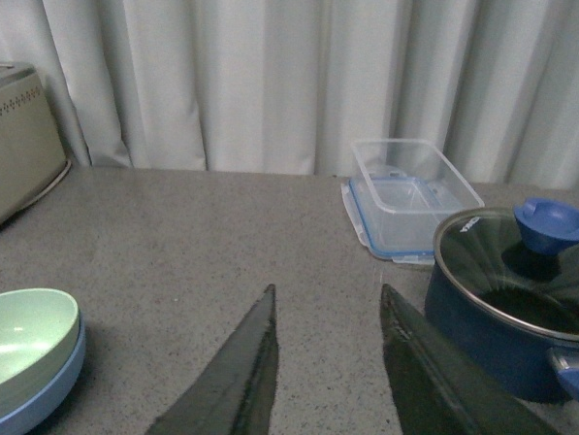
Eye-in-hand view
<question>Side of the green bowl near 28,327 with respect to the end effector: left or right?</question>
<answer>left</answer>
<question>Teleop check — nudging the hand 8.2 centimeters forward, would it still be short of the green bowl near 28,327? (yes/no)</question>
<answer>yes</answer>
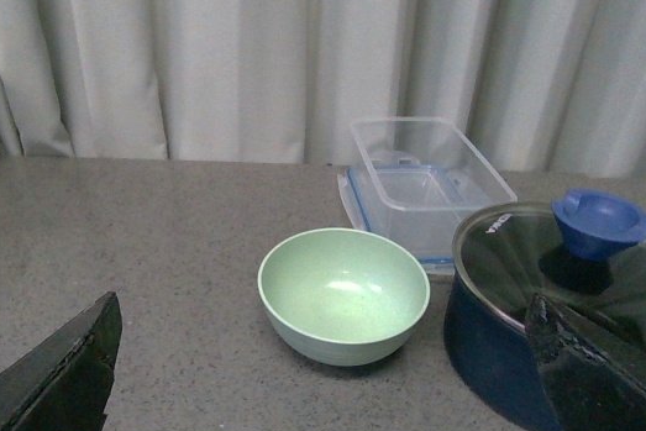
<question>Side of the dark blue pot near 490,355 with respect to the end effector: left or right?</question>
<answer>right</answer>
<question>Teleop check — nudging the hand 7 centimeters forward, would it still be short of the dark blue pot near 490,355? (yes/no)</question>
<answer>yes</answer>
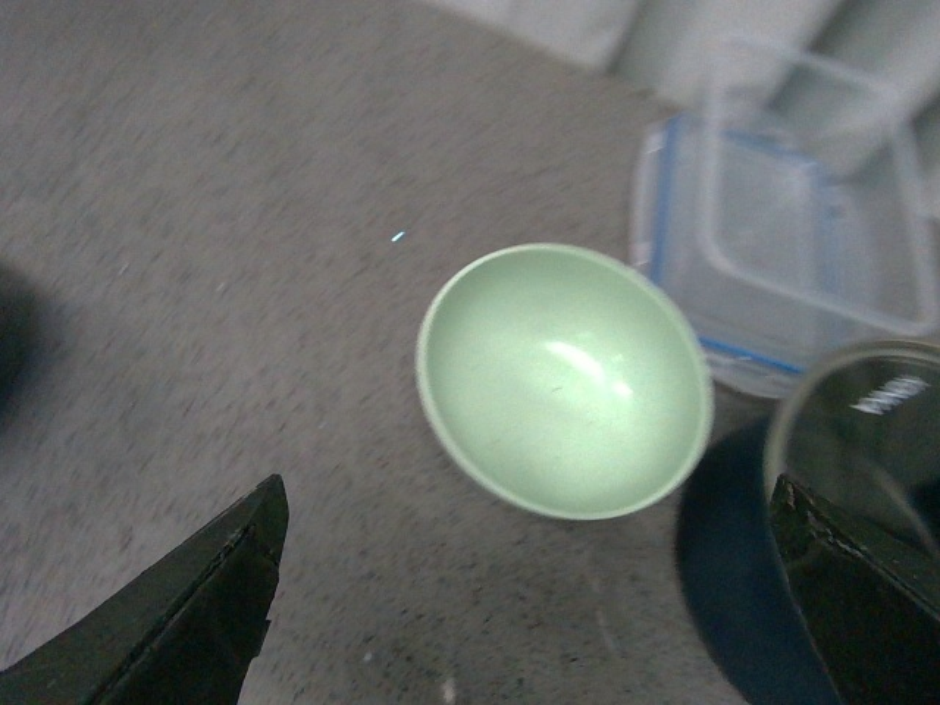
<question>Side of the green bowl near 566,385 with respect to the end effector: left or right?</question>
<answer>right</answer>
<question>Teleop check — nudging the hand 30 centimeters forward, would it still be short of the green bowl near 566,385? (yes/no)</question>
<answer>no</answer>
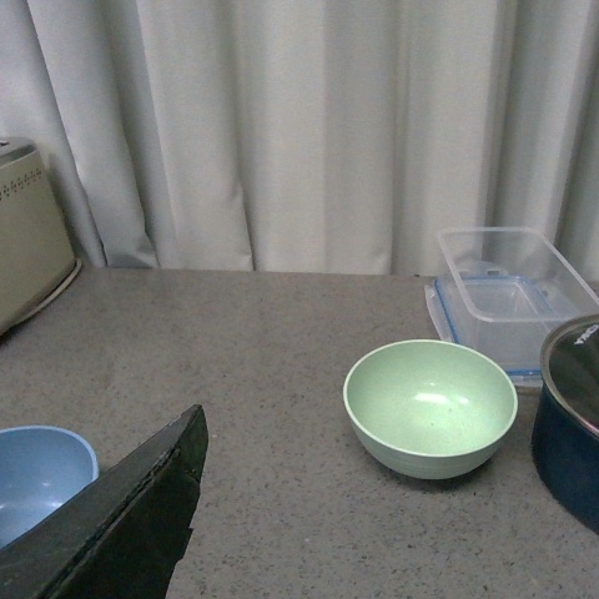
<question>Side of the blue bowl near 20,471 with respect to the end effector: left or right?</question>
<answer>left</answer>
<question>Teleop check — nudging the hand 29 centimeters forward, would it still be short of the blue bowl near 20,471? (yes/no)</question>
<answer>no</answer>
